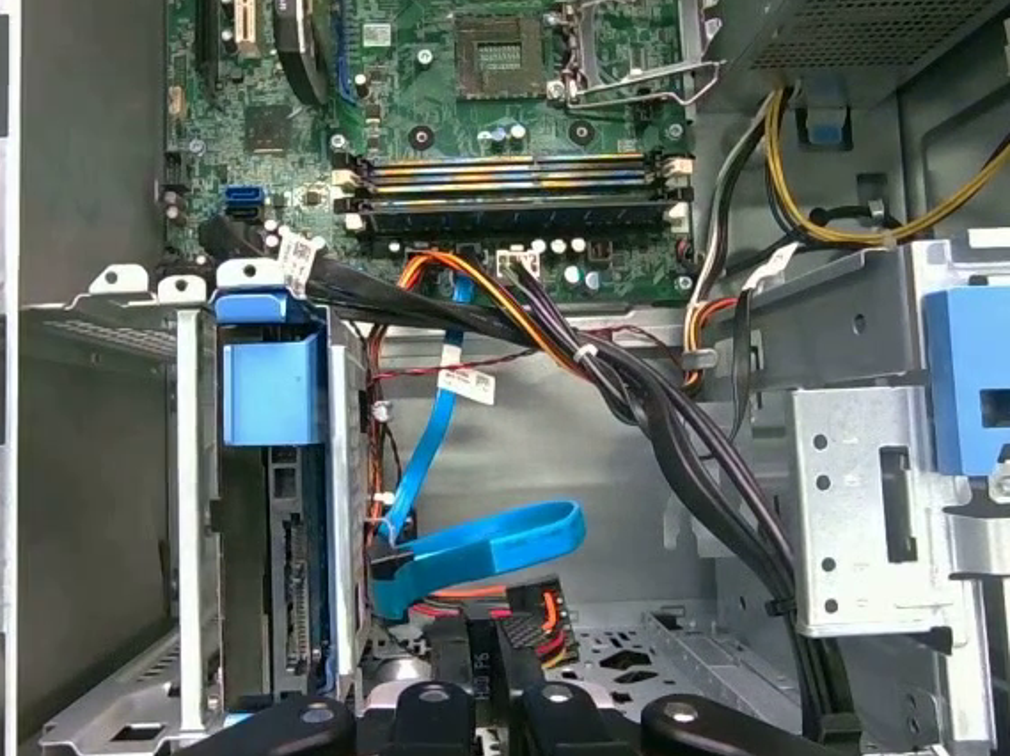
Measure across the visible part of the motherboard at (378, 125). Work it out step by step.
Actual size ≈ 24.4 cm
Opposite edges: (167, 125), (689, 125)
Size in the image = 689 - 167 = 522 px
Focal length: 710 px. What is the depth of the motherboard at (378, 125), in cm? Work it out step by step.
Depth = focal length × actual size / size in the image = 710 × 24.4 / 522 = 33.2 cm
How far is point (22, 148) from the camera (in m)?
0.192
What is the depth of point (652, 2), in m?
0.330
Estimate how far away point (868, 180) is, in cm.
33.6
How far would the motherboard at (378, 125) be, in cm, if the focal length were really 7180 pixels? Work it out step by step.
Depth = focal length × actual size / size in the image = 7180 × 24.4 / 522 = 335.6 cm
